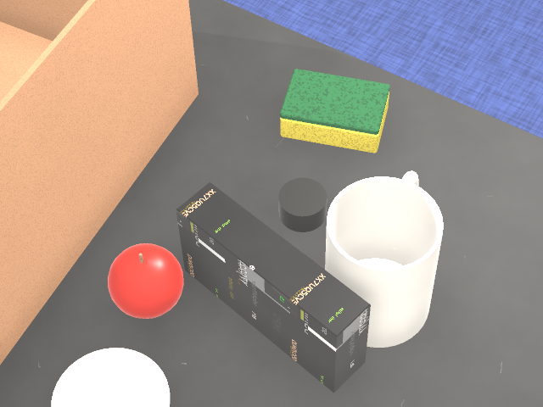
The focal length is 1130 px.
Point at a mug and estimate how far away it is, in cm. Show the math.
Pixel: (386, 240)
Endpoints: (380, 347), (386, 177)
Size in pixels = √((386 − 380)² + (347 − 177)²) = 170 px
True size ≈ 13.7 cm
Depth = focal length × true size ÷ size in pixels = 1130 × 13.7 ÷ 170 = 91.1 cm
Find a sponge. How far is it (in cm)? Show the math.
Pixel: (334, 110)
Endpoints: (284, 101), (385, 119)
Size in pixels = √((385 − 284)² + (119 − 101)²) = 103 px
True size ≈ 9.1 cm
Depth = focal length × true size ÷ size in pixels = 1130 × 9.1 ÷ 103 = 99.8 cm
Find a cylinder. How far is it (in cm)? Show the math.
Pixel: (302, 204)
Endpoints: (302, 178), (302, 231)
Size in pixels = 231 − 178 = 53 px
True size ≈ 4.6 cm
Depth = focal length × true size ÷ size in pixels = 1130 × 4.6 ÷ 53 = 98.1 cm
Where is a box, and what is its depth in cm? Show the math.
Pixel: (274, 286)
Endpoints: (179, 206), (365, 359)
Size in pixels = √((365 − 179)² + (359 − 206)²) = 241 px
True size ≈ 18.6 cm
Depth = focal length × true size ÷ size in pixels = 1130 × 18.6 ÷ 241 = 87.2 cm
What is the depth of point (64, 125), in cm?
84.4
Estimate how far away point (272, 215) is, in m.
0.973
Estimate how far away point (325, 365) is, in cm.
84.8
